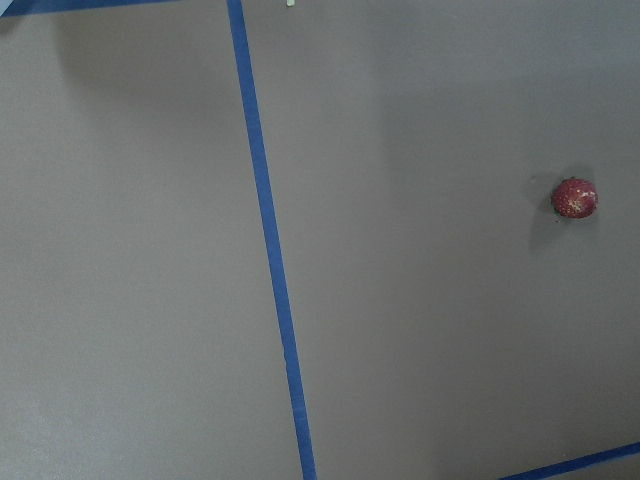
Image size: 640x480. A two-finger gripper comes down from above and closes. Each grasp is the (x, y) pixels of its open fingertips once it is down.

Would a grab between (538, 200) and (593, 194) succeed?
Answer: Yes

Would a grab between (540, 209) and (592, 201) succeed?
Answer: Yes

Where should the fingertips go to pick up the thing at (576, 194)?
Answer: [[544, 170], [595, 222]]

